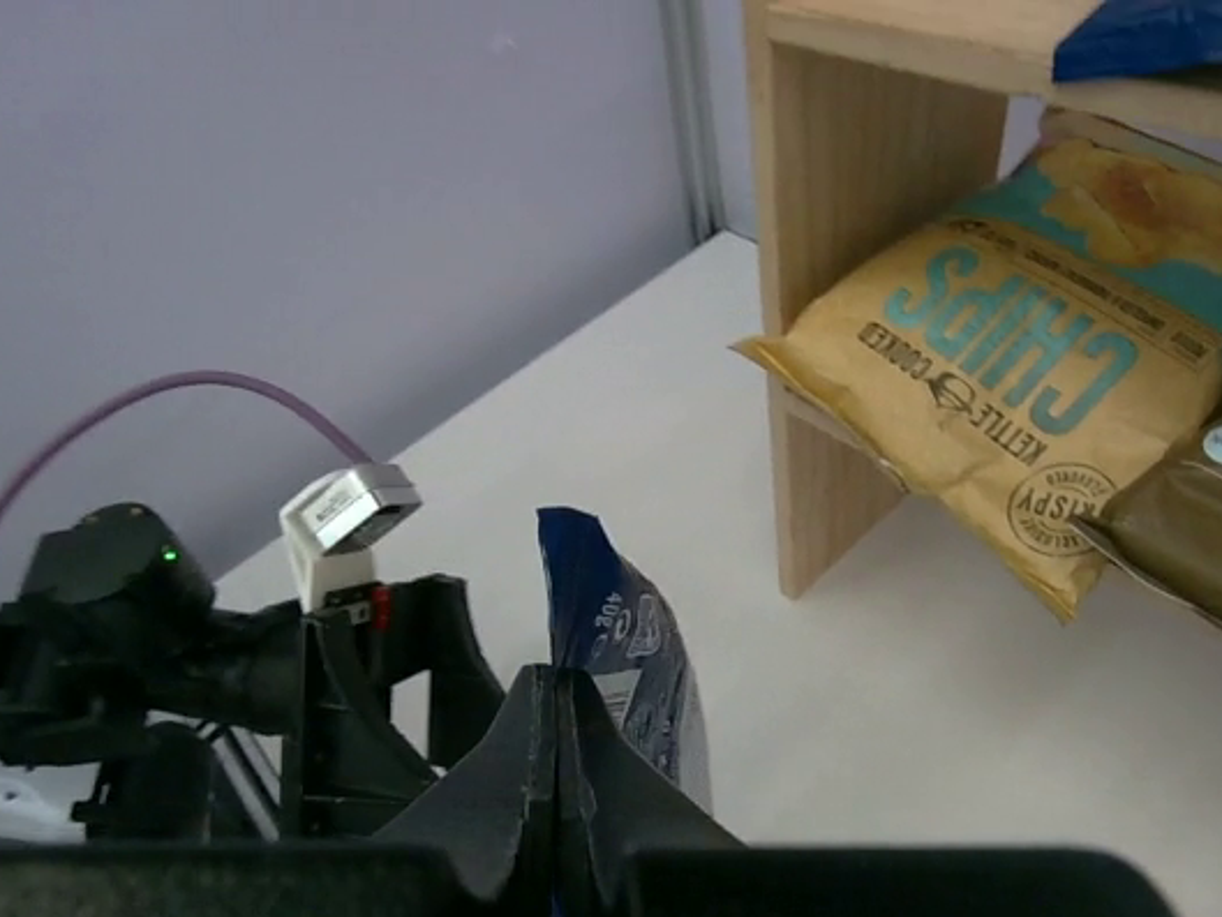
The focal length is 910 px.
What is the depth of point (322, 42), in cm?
68.7
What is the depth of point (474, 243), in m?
0.878
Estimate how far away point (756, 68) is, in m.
0.385
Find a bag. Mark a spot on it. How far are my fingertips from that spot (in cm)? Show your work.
Where the fingertips would meet: at (554, 682), depth ≈ 14.9 cm
Bag: at (1026, 352), depth ≈ 42.1 cm
Forward = object depth - fingertip depth = 42.1 - 14.9 = 27.2 cm
Right of the fingertips ≈ 21.8 cm
Down from the fingertips ≈ -11.9 cm
Total distance = √(forward² + right² + down²) = √(27.2² + 21.8² + (-11.9)²) = 36.8 cm
